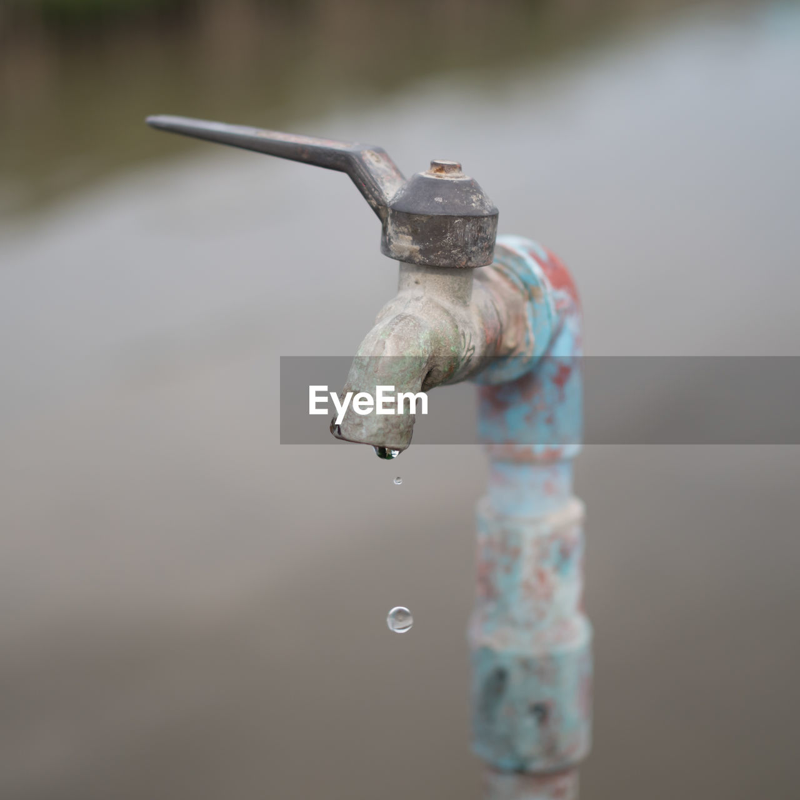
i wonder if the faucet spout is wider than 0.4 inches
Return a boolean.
True
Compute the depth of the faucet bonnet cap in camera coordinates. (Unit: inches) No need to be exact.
13
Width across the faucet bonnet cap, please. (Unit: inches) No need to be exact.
1
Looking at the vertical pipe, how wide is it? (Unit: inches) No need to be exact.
1
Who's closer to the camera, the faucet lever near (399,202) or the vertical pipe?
faucet lever
